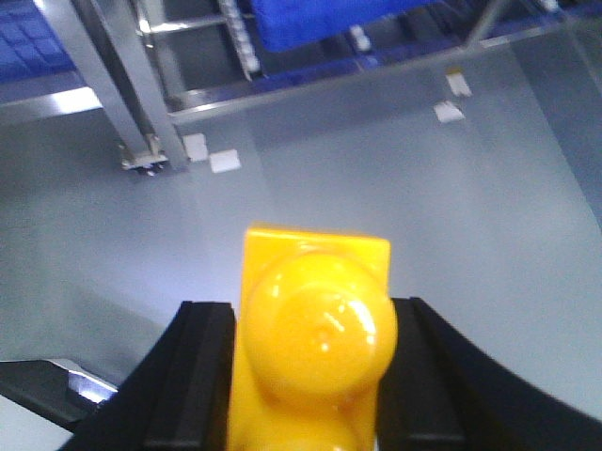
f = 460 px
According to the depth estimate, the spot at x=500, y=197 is 1.20 m from the camera.
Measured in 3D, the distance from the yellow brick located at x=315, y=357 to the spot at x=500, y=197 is 1.22 m.
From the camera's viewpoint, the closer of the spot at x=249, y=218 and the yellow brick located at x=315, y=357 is the yellow brick located at x=315, y=357.
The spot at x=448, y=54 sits 0.97 m from the camera.
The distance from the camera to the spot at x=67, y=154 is 1.23 m.
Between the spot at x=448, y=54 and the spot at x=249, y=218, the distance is 0.56 m.
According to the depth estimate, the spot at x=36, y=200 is 1.09 m from the camera.
